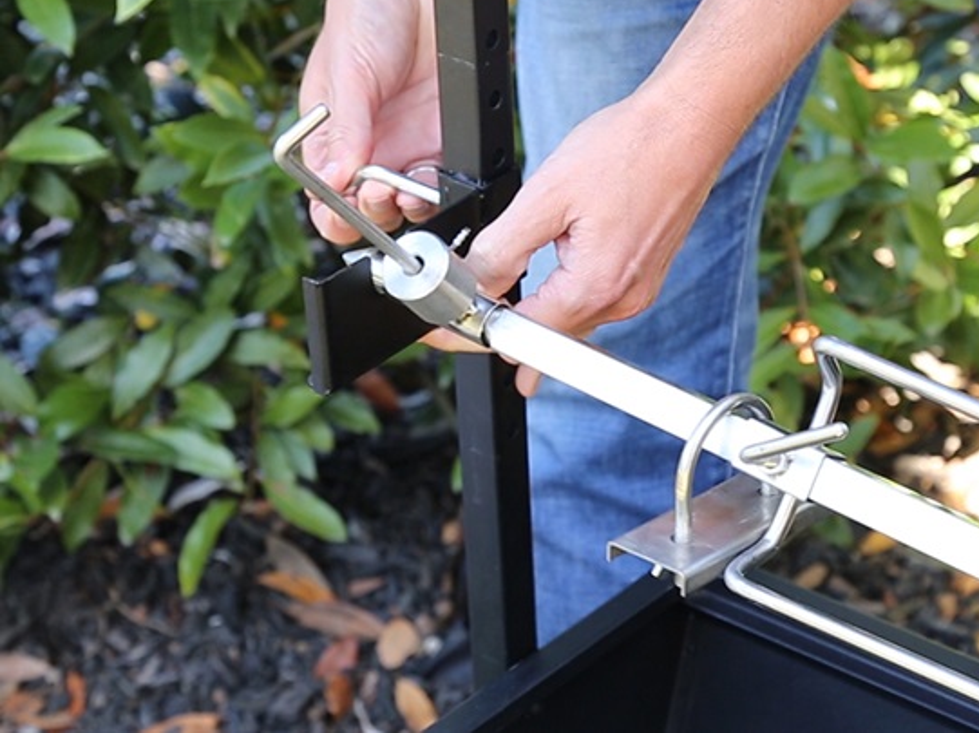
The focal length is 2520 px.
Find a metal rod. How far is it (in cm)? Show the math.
Pixel: (330, 192)
Edges: (286, 131), (408, 274)
Size in pixels = √((408 - 286)² + (274 - 131)²) = 188 px
True size ≈ 8.8 cm
Depth = focal length · true size / size in pixels = 2520 · 8.8 / 188 = 118.0 cm
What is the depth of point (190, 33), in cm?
205.2
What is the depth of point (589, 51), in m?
1.721
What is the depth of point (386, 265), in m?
1.264
